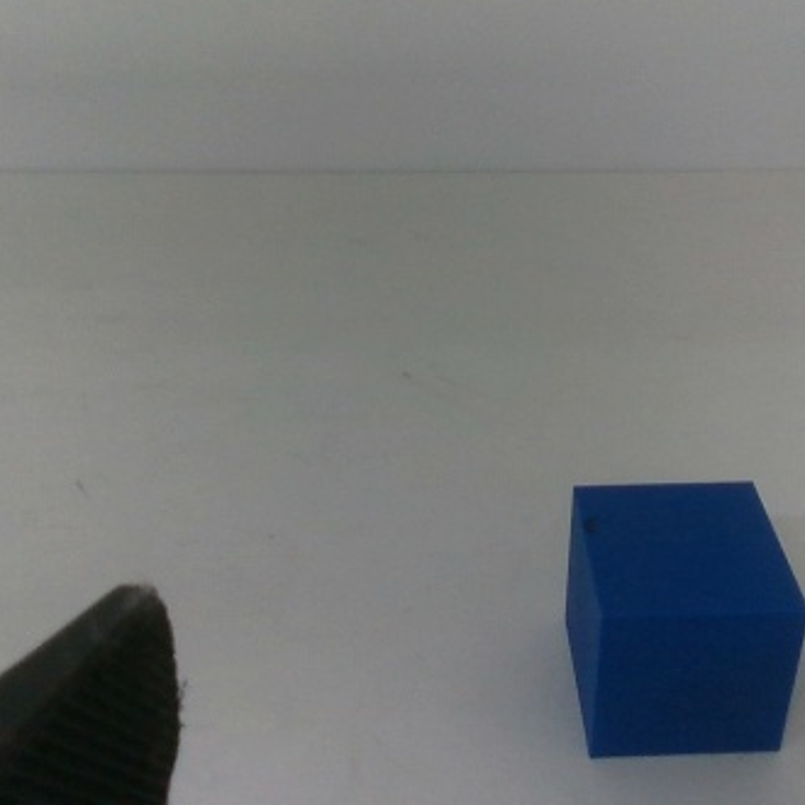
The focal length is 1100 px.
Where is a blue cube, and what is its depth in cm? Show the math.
Pixel: (684, 593)
Edge pixels: (683, 486), (690, 752)
Apparent size = √((690 - 683)² + (752 - 486)²) = 266 px
Physical size ≈ 6.7 cm
Depth = focal length × physical size / apparent size = 1100 × 6.7 / 266 = 27.7 cm
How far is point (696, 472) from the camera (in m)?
0.388
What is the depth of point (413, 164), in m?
0.637
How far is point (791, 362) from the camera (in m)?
0.451
